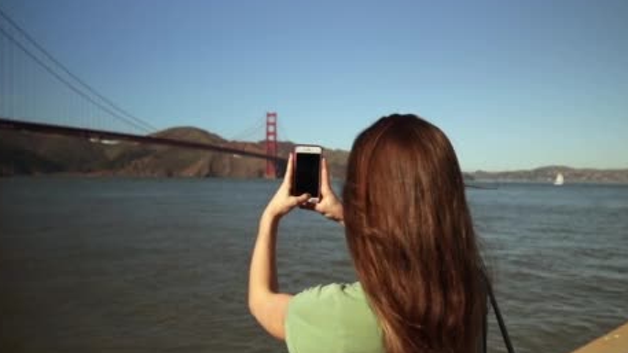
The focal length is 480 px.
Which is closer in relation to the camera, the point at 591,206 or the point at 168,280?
the point at 168,280

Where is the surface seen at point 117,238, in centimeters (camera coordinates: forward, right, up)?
(1523, -596, -191)

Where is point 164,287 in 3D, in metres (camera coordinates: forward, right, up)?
(8.14, -2.46, -1.85)

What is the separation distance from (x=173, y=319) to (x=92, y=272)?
13.6ft

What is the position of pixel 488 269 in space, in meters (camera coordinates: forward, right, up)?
(1.05, 0.39, -0.21)

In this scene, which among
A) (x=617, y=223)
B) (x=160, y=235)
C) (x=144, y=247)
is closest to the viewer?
(x=144, y=247)

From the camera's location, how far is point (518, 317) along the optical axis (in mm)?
5826

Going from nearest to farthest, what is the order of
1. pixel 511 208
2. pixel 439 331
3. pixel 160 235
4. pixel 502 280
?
pixel 439 331 → pixel 502 280 → pixel 160 235 → pixel 511 208

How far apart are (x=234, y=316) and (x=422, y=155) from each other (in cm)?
580

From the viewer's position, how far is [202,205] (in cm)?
3412

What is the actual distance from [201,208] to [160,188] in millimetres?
33683

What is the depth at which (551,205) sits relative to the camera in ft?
136

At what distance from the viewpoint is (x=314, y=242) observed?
49.6 ft

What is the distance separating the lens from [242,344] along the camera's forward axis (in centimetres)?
508

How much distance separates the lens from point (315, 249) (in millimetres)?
13381

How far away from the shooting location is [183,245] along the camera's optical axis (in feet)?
45.3

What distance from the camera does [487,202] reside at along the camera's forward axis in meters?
46.3

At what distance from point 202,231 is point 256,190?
5047cm

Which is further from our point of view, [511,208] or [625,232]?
[511,208]

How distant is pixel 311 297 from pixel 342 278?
8437 millimetres

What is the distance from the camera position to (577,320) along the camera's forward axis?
5.74 m

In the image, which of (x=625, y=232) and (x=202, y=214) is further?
(x=202, y=214)

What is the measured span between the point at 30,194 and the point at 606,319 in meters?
42.7
